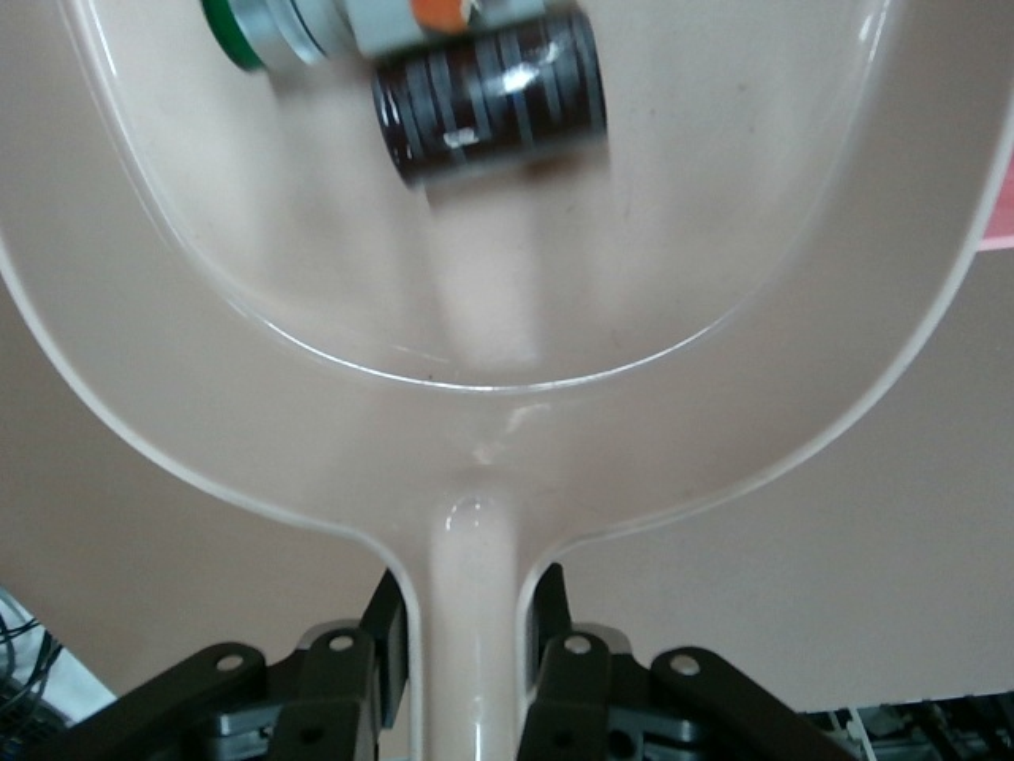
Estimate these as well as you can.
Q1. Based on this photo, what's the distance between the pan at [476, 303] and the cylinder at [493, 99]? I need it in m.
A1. ~0.054 metres

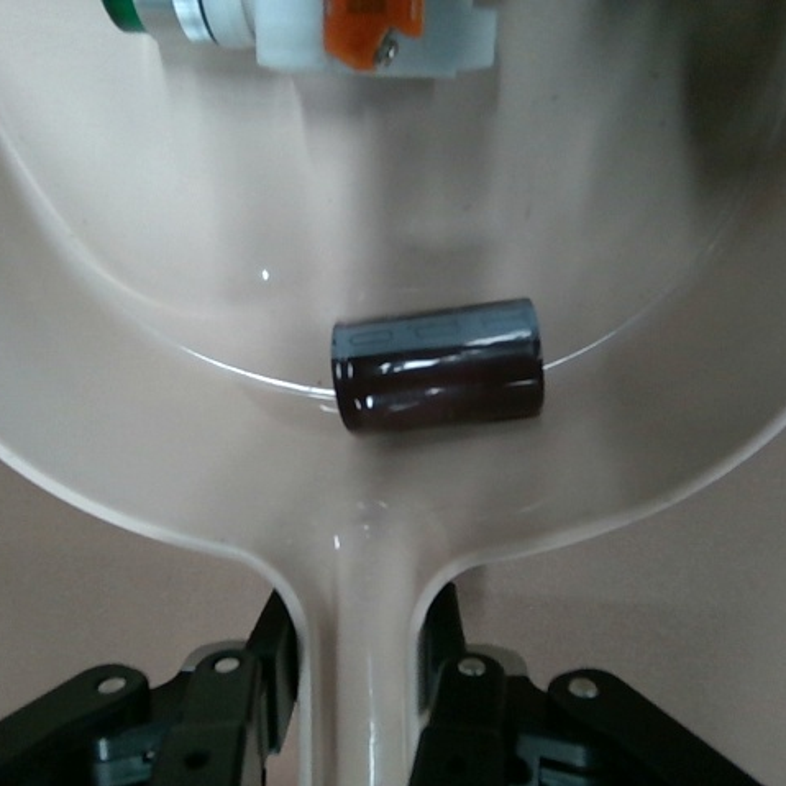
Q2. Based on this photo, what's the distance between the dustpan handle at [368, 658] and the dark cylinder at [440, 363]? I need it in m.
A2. ~0.077 metres

